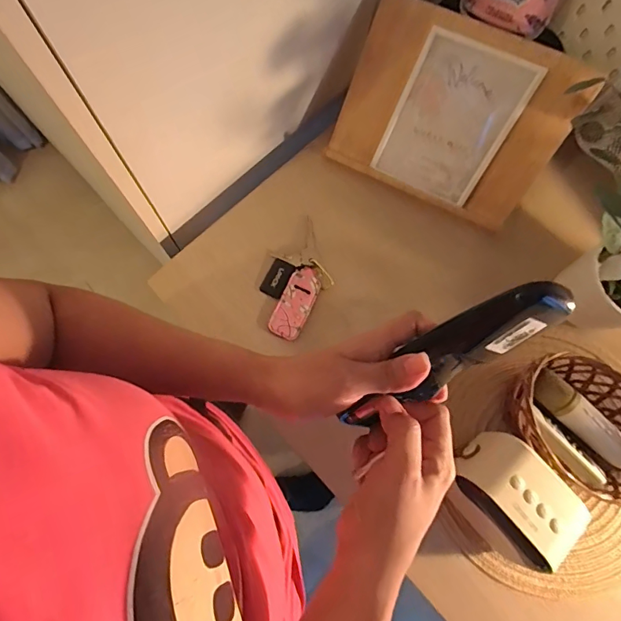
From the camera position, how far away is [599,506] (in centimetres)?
52.4

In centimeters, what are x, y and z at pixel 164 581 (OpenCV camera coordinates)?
(-6.6, 12.1, 20.0)

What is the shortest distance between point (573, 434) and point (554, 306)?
34.3 cm

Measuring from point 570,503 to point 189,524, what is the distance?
0.380 m

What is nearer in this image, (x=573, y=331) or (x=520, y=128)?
(x=520, y=128)

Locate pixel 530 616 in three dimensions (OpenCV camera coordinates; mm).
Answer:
(247, 345, 542)

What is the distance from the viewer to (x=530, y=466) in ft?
1.454

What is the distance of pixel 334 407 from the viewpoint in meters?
0.287

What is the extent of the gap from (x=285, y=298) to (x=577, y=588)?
441 millimetres

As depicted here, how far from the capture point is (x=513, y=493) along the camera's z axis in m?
0.435

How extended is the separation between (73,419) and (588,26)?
662mm

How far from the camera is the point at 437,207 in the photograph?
578 millimetres

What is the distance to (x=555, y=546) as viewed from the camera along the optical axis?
1.402 ft

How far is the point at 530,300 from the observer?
23.9 cm

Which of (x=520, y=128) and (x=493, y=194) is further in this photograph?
(x=493, y=194)

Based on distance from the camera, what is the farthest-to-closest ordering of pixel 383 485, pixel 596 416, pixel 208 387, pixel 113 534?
pixel 596 416 > pixel 208 387 > pixel 383 485 > pixel 113 534

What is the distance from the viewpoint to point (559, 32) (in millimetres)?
537

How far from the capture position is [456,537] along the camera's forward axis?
1.686 feet

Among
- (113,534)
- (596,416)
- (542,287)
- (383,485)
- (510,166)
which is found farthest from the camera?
(510,166)

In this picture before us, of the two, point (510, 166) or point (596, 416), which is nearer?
point (596, 416)

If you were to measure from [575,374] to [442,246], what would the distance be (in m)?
0.212

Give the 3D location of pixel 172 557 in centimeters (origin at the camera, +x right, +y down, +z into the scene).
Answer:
(-6.5, 11.5, 20.8)

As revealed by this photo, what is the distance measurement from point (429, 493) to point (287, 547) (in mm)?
189
